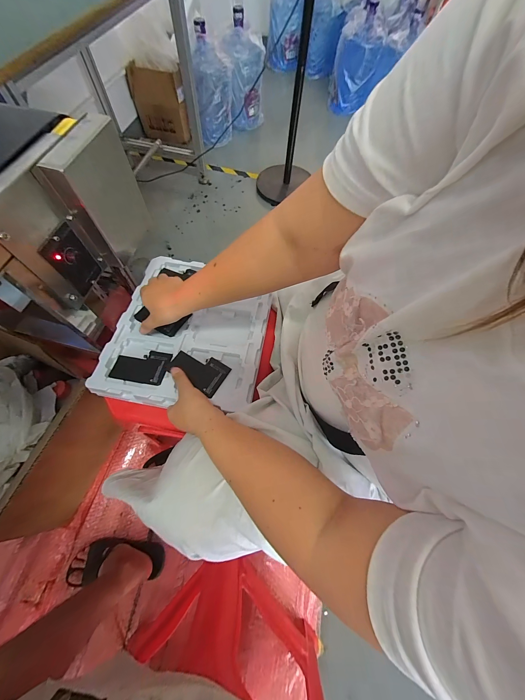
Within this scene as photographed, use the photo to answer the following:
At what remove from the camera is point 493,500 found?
0.121 meters

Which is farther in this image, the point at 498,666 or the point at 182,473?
the point at 182,473

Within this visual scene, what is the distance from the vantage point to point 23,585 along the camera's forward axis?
2.161ft

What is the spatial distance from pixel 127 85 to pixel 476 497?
2094 mm

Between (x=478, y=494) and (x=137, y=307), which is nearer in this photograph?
(x=478, y=494)

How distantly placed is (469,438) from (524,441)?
1.9cm

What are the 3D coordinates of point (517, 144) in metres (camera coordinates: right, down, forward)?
(0.114, -0.093, 0.114)

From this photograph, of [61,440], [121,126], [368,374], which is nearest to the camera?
[368,374]

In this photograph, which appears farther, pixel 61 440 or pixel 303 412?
pixel 61 440

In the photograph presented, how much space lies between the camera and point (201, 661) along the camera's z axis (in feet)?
1.375

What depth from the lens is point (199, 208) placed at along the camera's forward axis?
135.5 centimetres

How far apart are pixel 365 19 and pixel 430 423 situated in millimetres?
2340

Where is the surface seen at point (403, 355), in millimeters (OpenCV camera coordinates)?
(101, 3, 186)

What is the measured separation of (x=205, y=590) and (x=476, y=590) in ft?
2.199

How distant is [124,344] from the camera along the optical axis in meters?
0.467

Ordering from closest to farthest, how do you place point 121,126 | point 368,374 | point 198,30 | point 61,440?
point 368,374, point 61,440, point 198,30, point 121,126

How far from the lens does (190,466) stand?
1.057 ft

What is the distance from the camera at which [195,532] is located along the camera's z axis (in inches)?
11.13

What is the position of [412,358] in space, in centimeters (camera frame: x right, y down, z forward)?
(10.4, 0.5, 17.9)

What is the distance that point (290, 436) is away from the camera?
1.064ft

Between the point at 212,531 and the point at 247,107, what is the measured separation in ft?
6.962

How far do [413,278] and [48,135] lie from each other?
452 mm

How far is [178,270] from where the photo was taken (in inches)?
21.65
